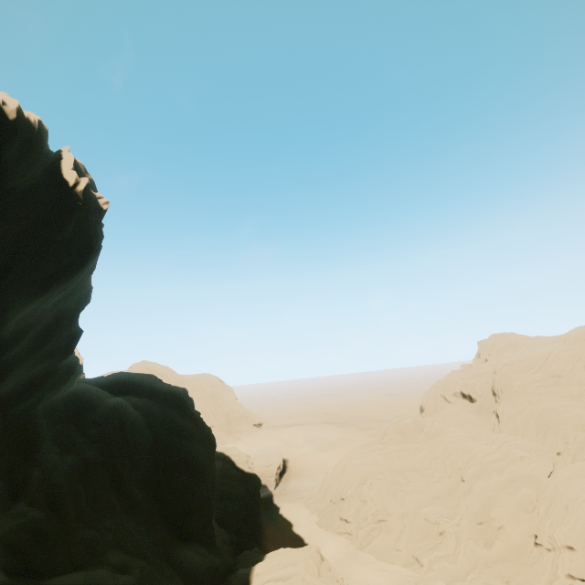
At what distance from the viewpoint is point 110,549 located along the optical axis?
17.3 meters

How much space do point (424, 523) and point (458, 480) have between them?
25.8ft

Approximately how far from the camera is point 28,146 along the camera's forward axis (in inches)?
573

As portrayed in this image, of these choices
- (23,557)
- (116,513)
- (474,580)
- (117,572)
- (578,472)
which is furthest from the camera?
(578,472)

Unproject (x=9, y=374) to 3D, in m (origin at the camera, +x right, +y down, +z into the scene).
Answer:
(-16.43, 4.75, 16.98)

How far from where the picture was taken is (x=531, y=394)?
4912 cm

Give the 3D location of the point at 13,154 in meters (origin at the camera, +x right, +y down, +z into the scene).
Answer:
(-13.57, -6.73, 14.22)

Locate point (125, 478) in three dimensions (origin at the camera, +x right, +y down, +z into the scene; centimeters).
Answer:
(-1386, 1545, 2430)

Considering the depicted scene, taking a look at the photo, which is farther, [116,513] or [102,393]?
[102,393]

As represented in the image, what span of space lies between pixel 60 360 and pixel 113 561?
12.8 meters

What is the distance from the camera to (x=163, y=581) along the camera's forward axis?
60.5ft

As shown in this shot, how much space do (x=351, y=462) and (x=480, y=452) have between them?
1898 centimetres

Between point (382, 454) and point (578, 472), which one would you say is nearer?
point (578, 472)

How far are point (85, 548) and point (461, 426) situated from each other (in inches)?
2165

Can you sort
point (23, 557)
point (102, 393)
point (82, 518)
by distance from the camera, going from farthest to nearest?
1. point (102, 393)
2. point (82, 518)
3. point (23, 557)

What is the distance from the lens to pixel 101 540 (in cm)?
1747

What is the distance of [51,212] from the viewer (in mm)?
14656

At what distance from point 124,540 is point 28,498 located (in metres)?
6.55

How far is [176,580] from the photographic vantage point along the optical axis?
67.8 feet

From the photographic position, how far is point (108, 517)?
19688 mm

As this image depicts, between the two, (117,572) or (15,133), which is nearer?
(15,133)

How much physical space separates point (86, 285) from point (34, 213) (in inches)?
312

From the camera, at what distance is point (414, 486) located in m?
43.0
